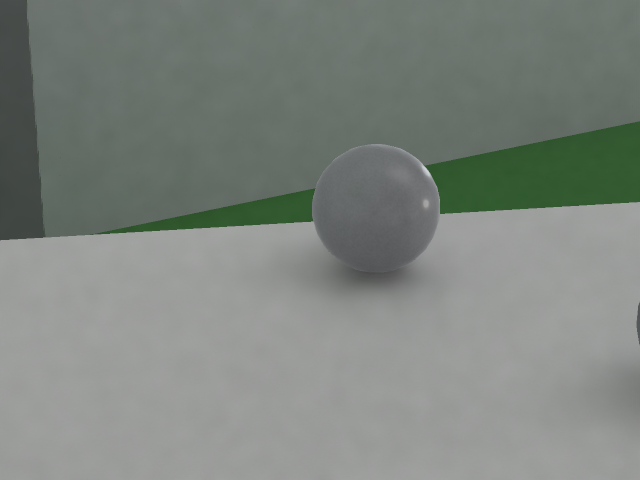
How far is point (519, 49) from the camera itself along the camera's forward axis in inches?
187.20

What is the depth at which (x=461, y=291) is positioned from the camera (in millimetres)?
476

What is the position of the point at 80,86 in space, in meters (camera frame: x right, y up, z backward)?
(-0.662, 0.424, -4.018)

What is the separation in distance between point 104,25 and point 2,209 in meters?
0.805

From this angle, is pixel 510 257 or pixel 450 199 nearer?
pixel 510 257

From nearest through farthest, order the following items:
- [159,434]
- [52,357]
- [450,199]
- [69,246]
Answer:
[159,434]
[52,357]
[69,246]
[450,199]

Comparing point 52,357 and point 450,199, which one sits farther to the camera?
point 450,199

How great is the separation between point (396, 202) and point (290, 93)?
154.74 inches

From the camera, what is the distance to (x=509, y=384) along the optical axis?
0.419 m

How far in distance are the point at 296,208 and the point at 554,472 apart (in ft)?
13.167

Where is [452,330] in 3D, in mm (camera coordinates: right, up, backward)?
(41, -28, -451)

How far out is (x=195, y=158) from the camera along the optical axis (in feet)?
14.053

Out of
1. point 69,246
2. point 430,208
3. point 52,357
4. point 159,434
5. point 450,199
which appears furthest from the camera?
point 450,199

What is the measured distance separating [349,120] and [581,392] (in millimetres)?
4119

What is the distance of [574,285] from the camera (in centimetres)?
48.1

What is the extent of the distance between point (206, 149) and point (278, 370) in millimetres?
3890

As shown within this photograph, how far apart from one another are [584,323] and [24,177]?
3.017m

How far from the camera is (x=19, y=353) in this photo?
0.436 metres

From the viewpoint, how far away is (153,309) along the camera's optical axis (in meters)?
0.463

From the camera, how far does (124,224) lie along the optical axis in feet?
13.914

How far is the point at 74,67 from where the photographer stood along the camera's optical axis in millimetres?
3989

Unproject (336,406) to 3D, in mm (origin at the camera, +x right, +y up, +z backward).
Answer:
(5, -47, -408)
